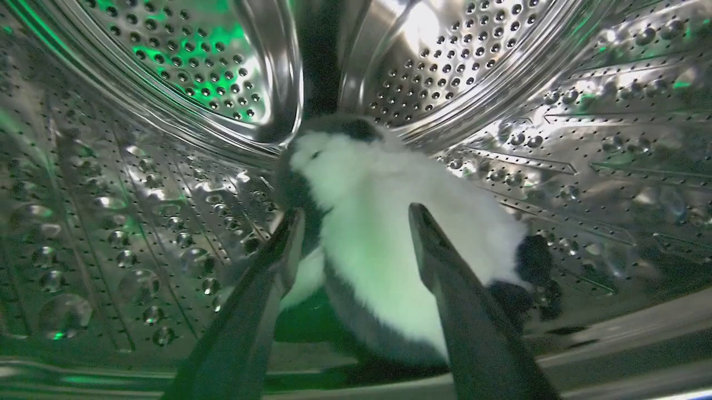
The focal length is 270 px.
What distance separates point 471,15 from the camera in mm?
255

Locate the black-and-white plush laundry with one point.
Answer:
(384, 244)

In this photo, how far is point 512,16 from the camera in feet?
0.835
